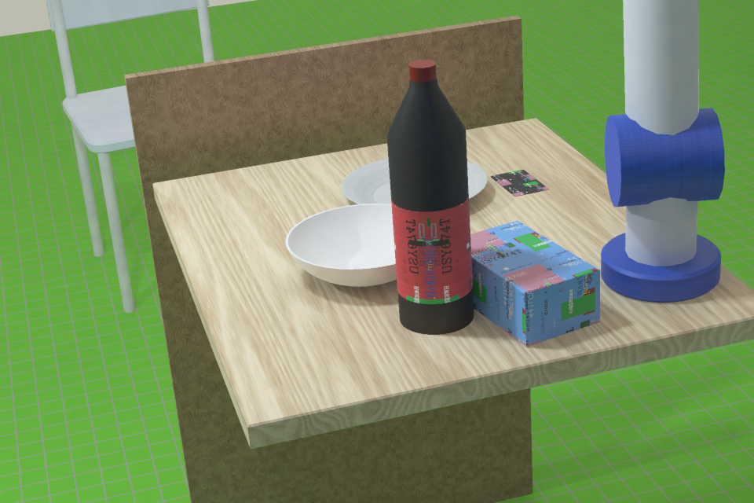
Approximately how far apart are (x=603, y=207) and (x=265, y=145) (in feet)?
1.943

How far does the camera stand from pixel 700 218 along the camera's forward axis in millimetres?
3678

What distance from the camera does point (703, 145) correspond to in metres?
1.524

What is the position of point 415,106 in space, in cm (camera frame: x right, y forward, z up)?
(4.1, 145.7, 15.7)

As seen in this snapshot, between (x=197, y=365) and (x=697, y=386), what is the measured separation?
118.0cm

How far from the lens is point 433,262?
1512 millimetres

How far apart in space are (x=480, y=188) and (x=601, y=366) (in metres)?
0.448

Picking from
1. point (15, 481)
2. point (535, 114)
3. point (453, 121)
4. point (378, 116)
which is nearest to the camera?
point (453, 121)

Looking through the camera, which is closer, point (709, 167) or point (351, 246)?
point (709, 167)

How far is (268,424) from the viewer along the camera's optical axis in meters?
1.409

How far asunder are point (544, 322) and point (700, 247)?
0.251m

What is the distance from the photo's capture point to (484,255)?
1.574 m

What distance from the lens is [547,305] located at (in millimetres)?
1503

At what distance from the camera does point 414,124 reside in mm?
1456

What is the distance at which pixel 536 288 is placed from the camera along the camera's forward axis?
149.1 cm

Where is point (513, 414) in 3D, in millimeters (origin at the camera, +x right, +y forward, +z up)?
(254, 2508, -304)

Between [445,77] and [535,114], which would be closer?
[445,77]
